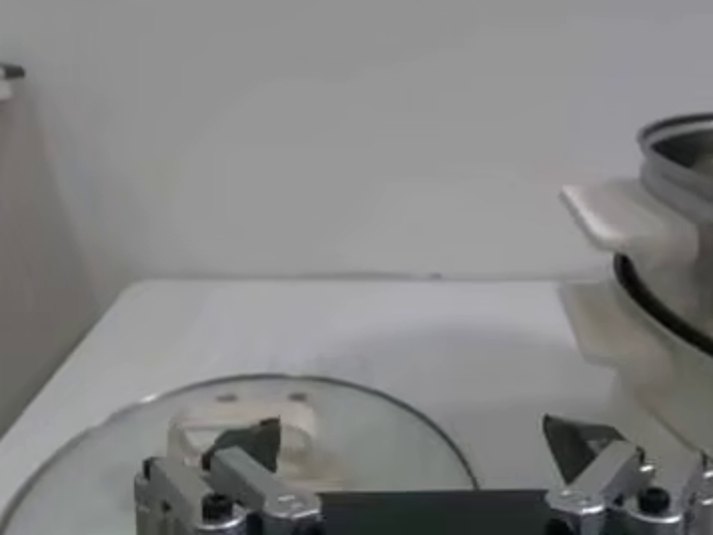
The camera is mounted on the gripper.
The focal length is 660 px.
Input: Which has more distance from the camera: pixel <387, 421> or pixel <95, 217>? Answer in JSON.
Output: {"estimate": "pixel <95, 217>"}
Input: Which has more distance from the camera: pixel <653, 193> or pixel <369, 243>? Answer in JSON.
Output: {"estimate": "pixel <369, 243>"}
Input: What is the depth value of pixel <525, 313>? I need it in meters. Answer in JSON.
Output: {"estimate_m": 0.635}
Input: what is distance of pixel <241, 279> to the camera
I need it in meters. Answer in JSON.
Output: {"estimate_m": 0.708}
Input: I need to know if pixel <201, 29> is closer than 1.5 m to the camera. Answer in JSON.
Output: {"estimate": true}
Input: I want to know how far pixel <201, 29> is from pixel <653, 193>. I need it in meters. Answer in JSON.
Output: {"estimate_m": 0.468}
